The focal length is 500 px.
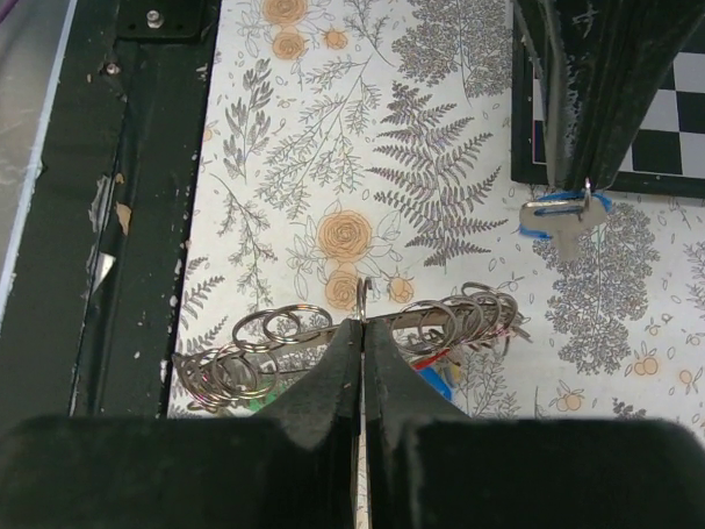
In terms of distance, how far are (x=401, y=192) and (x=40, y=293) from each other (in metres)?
0.269

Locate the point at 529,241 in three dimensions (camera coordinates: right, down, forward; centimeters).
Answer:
(12.8, -1.7, 36.2)

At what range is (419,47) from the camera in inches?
16.29

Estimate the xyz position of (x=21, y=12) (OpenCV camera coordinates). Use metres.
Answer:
(-0.284, -0.217, 0.436)

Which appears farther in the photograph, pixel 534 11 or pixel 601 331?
pixel 601 331

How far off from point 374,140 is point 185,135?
0.148m

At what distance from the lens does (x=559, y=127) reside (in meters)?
0.117

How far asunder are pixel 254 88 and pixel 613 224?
0.296 meters

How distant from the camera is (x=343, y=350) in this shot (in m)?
0.115

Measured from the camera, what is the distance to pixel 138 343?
34.8cm

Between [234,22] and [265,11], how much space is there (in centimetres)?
2.9

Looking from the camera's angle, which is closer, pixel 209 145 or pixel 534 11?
pixel 534 11

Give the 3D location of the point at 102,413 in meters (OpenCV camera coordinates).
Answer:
(-0.166, 0.099, 0.336)

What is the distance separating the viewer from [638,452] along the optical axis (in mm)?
32

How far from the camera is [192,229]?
373mm

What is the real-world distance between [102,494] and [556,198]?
0.136 meters

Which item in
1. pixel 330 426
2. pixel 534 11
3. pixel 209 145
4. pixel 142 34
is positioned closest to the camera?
pixel 330 426

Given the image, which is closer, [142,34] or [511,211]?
[511,211]

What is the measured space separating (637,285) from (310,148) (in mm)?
259

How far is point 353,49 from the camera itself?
416 mm

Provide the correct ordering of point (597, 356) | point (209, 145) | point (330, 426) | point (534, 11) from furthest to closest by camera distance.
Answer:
point (209, 145), point (597, 356), point (534, 11), point (330, 426)

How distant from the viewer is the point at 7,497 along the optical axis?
31 mm

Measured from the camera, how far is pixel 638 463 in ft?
0.102
